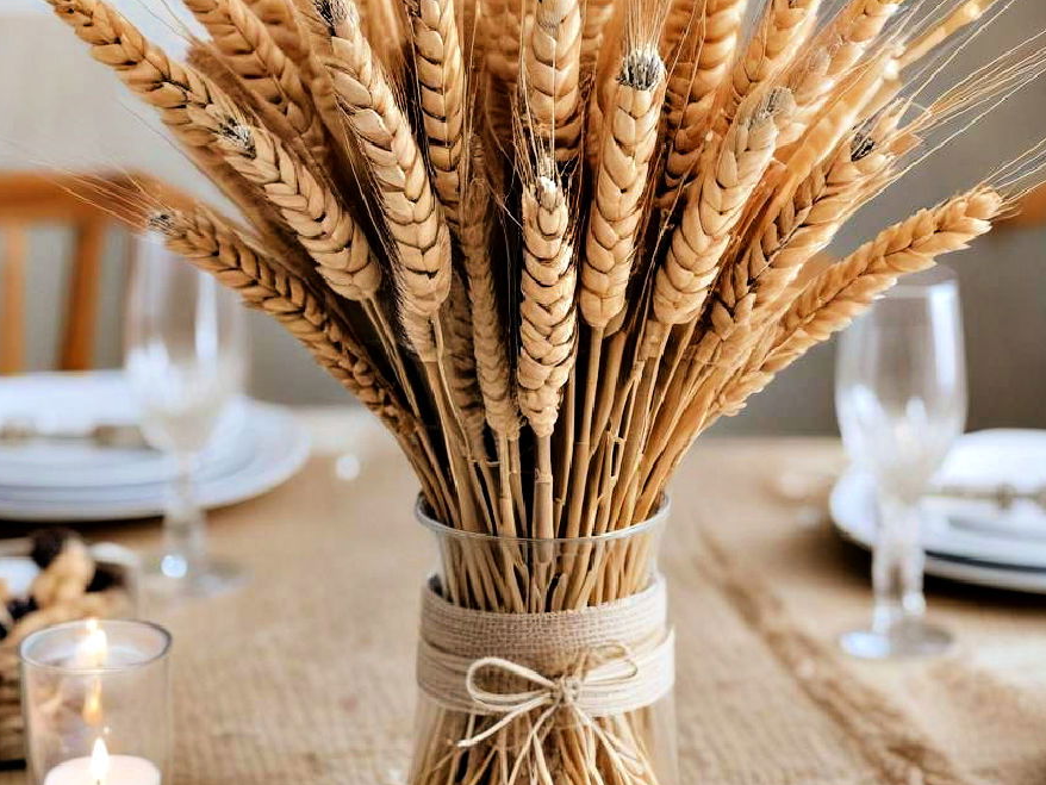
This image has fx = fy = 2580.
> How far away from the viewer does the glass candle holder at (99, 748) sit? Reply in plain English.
The range from the camera to the glass candle holder at (99, 748) is 1.105 meters.
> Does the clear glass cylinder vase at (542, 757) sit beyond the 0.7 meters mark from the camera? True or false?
True.
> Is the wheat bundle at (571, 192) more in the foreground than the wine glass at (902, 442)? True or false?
True.
